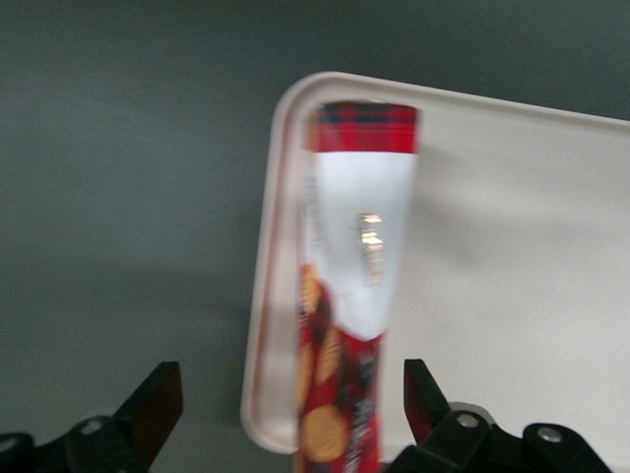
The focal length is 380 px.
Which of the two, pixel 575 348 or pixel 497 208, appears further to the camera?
pixel 575 348

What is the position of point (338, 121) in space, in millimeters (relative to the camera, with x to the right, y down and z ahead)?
(8, -46, 146)

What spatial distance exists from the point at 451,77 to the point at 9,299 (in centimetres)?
33.2

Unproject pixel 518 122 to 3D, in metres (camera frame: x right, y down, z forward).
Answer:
(0.131, -0.078, 0.248)

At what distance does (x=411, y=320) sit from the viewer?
276mm

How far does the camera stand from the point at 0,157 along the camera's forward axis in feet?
0.795

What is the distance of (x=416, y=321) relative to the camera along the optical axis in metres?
0.276

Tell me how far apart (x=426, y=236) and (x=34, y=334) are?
28.5 cm

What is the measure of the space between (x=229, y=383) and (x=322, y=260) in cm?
17.4

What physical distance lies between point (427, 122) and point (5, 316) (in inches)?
12.52

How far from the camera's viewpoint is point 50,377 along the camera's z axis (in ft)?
0.912

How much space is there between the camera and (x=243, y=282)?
0.267 m

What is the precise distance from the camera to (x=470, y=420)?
0.102m

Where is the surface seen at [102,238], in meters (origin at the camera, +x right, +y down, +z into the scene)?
(-0.145, -0.002, 0.256)

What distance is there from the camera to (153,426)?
12.3cm

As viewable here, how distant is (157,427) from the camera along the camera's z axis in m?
0.126

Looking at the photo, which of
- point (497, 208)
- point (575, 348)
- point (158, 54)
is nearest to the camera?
point (158, 54)

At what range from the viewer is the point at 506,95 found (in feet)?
0.802

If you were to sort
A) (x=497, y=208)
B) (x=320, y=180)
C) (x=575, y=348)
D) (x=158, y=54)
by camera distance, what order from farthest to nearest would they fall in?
(x=575, y=348) → (x=497, y=208) → (x=158, y=54) → (x=320, y=180)

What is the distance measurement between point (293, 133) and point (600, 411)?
31.7cm

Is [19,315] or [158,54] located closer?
[158,54]

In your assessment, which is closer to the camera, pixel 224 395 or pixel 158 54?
pixel 158 54

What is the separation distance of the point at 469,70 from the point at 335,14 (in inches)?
3.57
